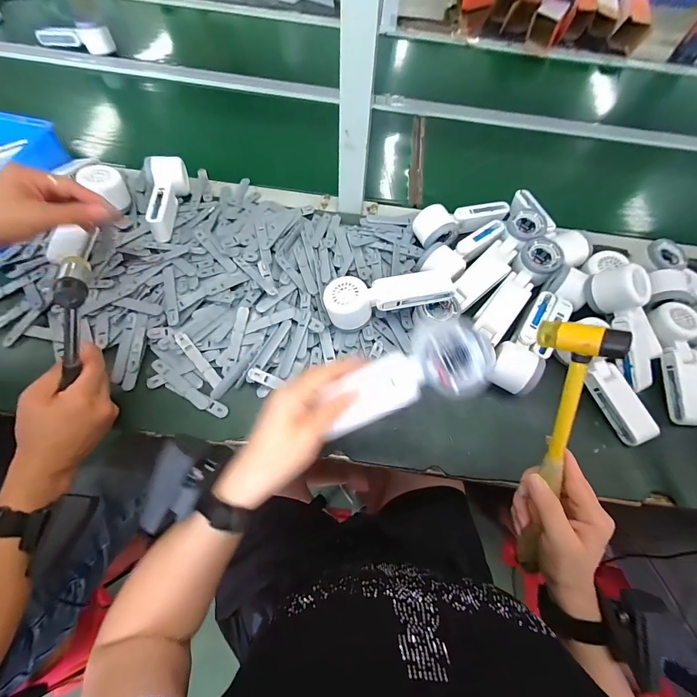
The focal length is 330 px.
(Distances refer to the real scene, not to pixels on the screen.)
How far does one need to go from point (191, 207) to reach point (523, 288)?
545mm

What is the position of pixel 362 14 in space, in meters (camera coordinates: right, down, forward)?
(0.015, -0.351, 0.349)

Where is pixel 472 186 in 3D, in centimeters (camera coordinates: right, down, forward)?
(62.1, -81.3, 166.8)

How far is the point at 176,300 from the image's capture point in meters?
0.458

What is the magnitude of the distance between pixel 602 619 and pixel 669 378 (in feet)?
1.090

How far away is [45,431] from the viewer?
1.092 ft

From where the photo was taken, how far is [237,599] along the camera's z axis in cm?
50.7

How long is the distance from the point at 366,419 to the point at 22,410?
1.145 ft

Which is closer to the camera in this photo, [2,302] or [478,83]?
[2,302]

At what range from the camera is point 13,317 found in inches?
18.27

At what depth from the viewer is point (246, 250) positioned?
0.499 meters

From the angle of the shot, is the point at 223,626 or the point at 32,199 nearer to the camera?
the point at 32,199

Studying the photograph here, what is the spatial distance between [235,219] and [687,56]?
1448 mm

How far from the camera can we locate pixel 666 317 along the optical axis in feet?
1.528

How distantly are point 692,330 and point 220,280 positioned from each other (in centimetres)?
65.9

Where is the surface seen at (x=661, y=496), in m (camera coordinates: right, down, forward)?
(0.382, 0.180, 0.405)

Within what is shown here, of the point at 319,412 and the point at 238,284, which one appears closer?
the point at 319,412

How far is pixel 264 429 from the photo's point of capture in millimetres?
264

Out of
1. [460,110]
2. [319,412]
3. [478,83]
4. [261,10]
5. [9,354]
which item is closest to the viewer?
[319,412]

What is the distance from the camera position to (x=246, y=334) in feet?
1.457

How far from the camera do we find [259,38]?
1.512 metres

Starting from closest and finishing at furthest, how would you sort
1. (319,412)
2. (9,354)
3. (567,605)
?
1. (319,412)
2. (567,605)
3. (9,354)

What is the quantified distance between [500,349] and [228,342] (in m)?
0.360
